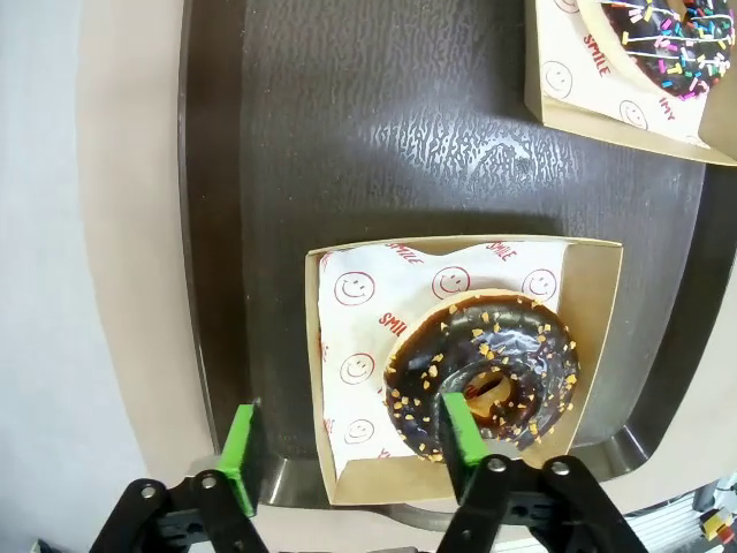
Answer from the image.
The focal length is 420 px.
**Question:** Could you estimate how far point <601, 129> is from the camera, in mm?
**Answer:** Roughly 146 millimeters.

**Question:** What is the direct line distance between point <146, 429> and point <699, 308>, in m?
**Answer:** I'd say 0.356 meters.

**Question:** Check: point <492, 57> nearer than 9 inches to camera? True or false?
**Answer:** true

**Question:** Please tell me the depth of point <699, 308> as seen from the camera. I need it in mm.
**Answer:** It's about 197 millimeters away.

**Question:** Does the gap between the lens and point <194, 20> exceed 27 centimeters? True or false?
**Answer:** false

